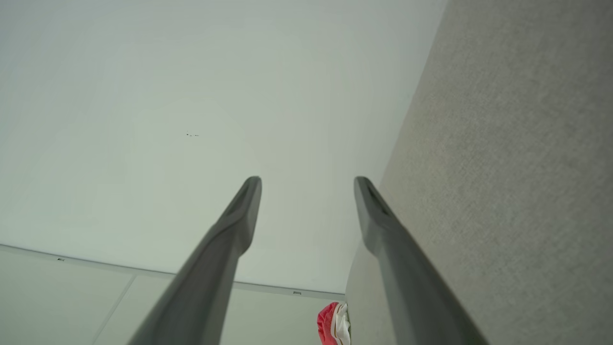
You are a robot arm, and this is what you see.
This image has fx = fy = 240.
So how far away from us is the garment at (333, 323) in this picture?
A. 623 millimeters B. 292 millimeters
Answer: A. 623 millimeters
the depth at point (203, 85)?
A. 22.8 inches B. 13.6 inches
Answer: A. 22.8 inches
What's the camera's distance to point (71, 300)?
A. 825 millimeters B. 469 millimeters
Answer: A. 825 millimeters
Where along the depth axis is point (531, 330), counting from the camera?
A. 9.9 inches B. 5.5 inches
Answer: B. 5.5 inches
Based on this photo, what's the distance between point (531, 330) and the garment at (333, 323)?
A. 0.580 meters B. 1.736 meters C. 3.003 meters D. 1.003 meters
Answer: A. 0.580 meters
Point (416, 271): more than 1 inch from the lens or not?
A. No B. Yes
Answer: B. Yes
